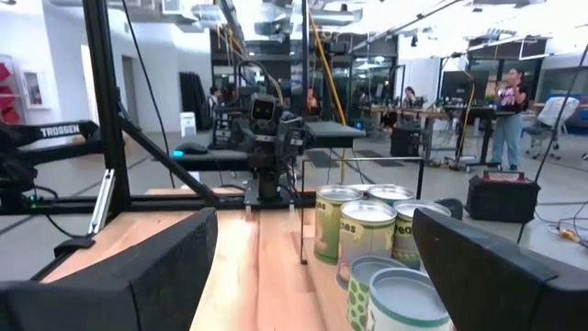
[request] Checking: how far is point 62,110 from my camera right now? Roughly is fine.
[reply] about 15 feet
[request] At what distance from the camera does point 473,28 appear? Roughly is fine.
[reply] about 15 feet
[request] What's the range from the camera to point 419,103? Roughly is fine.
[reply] about 15 feet
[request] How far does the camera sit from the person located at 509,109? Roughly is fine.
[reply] about 12 feet
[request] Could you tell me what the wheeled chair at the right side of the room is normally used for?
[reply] It is normally used for sitting on, such as while working at a desk.
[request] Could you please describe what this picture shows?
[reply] A wooden work surface with several cans on it sits between two dark gripper fingers, with robot arms and a busy open workshop behind.
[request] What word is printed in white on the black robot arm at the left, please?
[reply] Trossen
